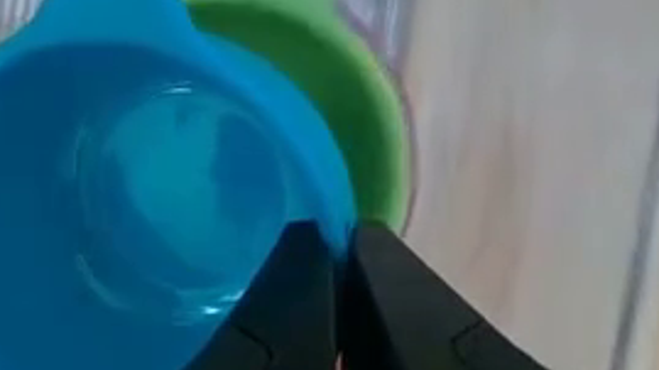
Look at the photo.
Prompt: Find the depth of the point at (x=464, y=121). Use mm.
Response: Close to 235 mm.

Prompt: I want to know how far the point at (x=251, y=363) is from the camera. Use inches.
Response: Somewhere near 2.7 in.

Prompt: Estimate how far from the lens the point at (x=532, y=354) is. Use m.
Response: That's 0.247 m.

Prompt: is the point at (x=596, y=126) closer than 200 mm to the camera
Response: no

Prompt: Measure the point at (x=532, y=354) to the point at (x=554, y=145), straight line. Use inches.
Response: About 2.4 in, straight-line.

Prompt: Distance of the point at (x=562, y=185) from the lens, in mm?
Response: It's roughly 244 mm from the lens.

